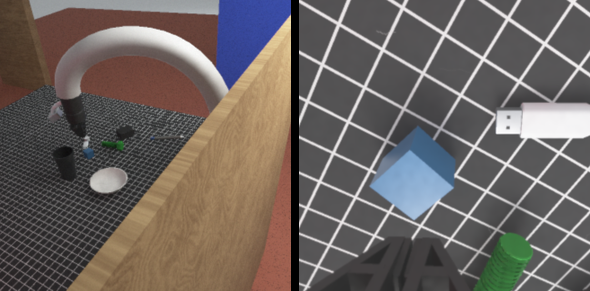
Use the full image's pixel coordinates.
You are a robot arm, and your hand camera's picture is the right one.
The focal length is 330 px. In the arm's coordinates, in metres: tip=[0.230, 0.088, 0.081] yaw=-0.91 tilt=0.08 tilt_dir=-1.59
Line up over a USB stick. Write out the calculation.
USB stick: at (548, 120)
Where the gripper would land: (432, 170)
Offset right in the picture ≈ 0.053 m
Offset up in the picture ≈ 0.016 m
Picture right, in the arm's axes = (cos(yaw), sin(yaw)) = (cos(-0.91), sin(-0.91)) = (0.614, -0.790)
Picture up, in the arm's axes = (-sin(yaw), cos(yaw)) = (0.790, 0.614)
Move = offset right · picture right + offset up · picture up = 0.053 · (0.614, -0.790) + 0.016 · (0.790, 0.614) = (0.045, -0.032) m
New position = tip + move = (0.230, 0.088) + (0.045, -0.032) = (0.275, 0.056) m
Distance to move = √(0.045² + (-0.032)²) = 0.055 m
Lined up already (within 0.02 m)? 0.055 ≥ 0.02, so no
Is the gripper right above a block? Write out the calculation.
Block: at (414, 174)
Where the gripper would land: (432, 170)
Offset right in the picture ≈ -0.007 m
Offset up in the picture ≈ -0.002 m
Picture right, in the arm's axes = (cos(yaw), sin(yaw)) = (cos(-0.91), sin(-0.91)) = (0.614, -0.790)
Picture up, in the arm's axes = (-sin(yaw), cos(yaw)) = (0.790, 0.614)
Move = offset right · picture right + offset up · picture up = -0.007 · (0.614, -0.790) + (-0.002) · (0.790, 0.614) = (-0.006, 0.004) m
New position = tip + move = (0.230, 0.088) + (-0.006, 0.004) = (0.224, 0.092) m
Distance to move = √((-0.006)² + 0.004²) = 0.007 m
Lined up (within 0.02 m)? 0.007 < 0.02, so yes
